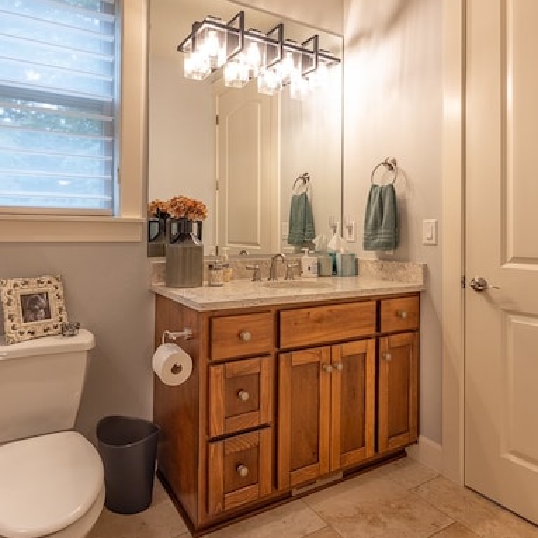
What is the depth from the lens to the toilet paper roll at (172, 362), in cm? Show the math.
Edge pixels: (171, 342), (171, 387)
Real size across the line of sight ≈ 16.1 cm
Size in pixels = 387 − 342 = 45 px
Focal length ≈ 430 px
Distance from the camera = focal length × real size / size in pixels = 430 × 16.1 / 45 = 153.8 cm
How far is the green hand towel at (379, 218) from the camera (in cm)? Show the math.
Edge pixels: (381, 184), (381, 252)
Real size across the line of sight ≈ 34.9 cm
Size in pixels = 252 − 184 = 68 px
Distance from the camera = focal length × real size / size in pixels = 430 × 34.9 / 68 = 220.7 cm
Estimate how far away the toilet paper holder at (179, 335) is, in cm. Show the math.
Edge pixels: (160, 337), (193, 334)
Real size across the line of sight ≈ 12.7 cm
Size in pixels = √((193 − 160)² + (337 − 334)²) = 33 px
Distance from the camera = focal length × real size / size in pixels = 430 × 12.7 / 33 = 165.5 cm
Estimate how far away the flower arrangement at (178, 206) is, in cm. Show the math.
Edge pixels: (148, 205), (208, 210)
Real size across the line of sight ≈ 27.3 cm
Size in pixels = √((208 − 148)² + (210 − 205)²) = 60 px
Distance from the camera = focal length × real size / size in pixels = 430 × 27.3 / 60 = 195.7 cm
